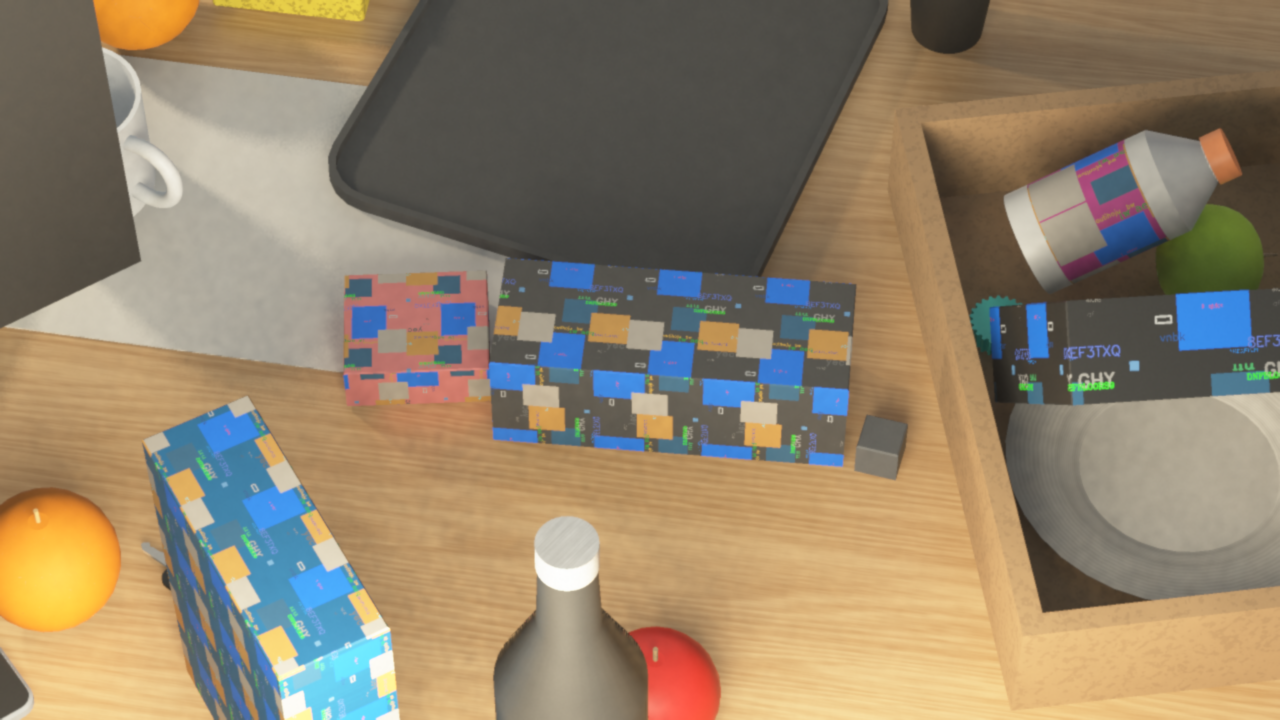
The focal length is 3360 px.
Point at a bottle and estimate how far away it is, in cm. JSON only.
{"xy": [1116, 203], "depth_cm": 193.8}
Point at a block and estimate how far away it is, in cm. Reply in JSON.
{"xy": [881, 447], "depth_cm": 192.8}
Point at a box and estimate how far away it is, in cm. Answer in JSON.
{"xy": [416, 338], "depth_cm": 196.5}
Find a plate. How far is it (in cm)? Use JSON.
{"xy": [1155, 490], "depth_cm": 193.1}
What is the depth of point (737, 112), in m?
2.11
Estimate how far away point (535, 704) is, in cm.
161.4
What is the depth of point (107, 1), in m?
2.09
